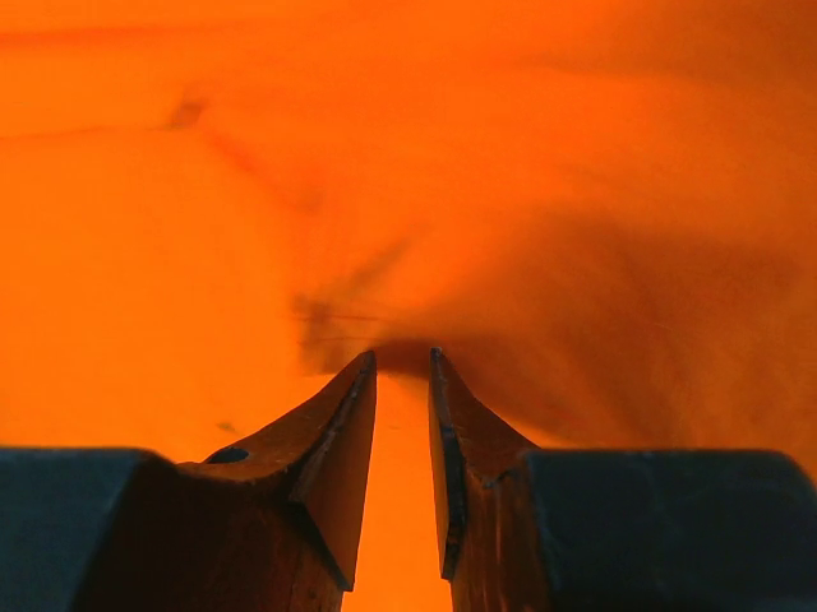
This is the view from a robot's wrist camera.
How far from the tips of my gripper is the orange cloth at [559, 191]?

around 6.8 centimetres

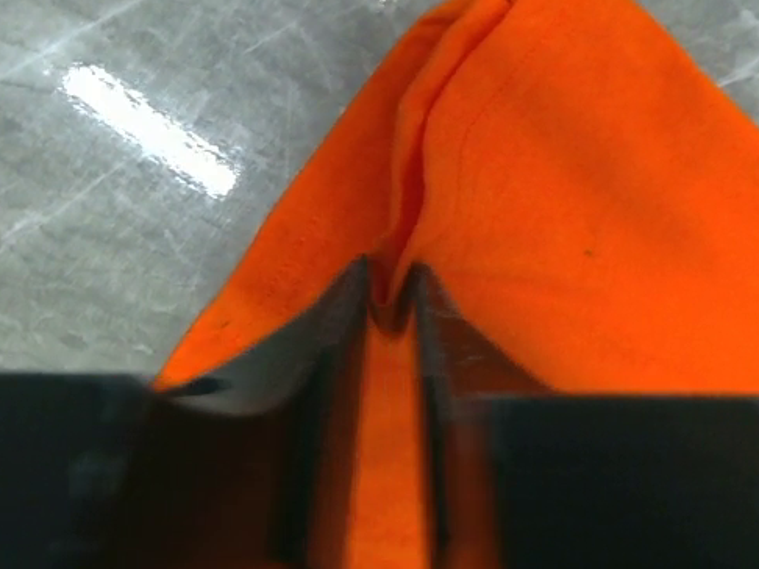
How far from the tips of my gripper is the orange cloth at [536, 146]?

around 6.3 centimetres

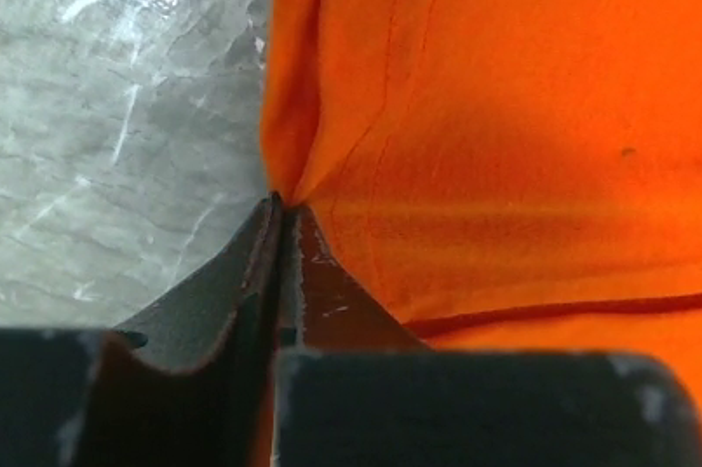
How far from the tips of my gripper is the orange cloth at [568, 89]?

around 6.5 centimetres

